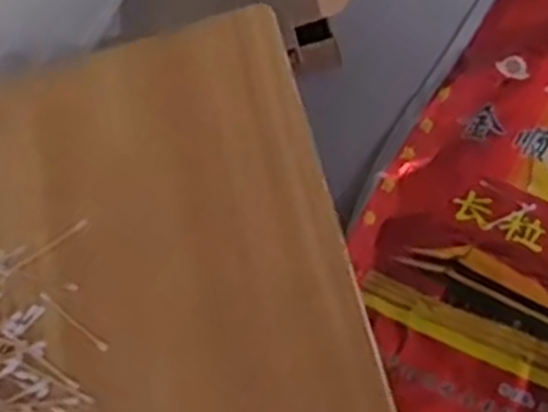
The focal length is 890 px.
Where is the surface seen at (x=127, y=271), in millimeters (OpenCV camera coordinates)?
(-106, 47, 661)

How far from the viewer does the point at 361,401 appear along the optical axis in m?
0.577

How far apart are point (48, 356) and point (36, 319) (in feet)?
0.100

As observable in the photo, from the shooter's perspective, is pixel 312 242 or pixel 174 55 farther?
pixel 174 55

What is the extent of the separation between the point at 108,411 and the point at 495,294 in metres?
0.652

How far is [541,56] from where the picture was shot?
129.4 cm

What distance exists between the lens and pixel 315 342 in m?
0.607

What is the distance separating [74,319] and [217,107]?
0.633ft

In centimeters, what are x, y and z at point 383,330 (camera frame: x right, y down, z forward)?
(14.4, 16.2, 116.4)

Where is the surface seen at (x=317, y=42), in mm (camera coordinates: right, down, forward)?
(65, -244, 1309)

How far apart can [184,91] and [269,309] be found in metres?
0.194

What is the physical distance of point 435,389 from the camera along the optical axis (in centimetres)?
110.8

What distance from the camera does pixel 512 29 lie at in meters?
1.311

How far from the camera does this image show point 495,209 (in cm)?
119.6

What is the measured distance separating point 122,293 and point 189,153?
11.6 cm

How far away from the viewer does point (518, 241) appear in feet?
3.814

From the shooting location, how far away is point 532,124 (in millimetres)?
1248

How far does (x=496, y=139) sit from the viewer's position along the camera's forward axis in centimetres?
125.0

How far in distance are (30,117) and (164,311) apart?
19.8cm
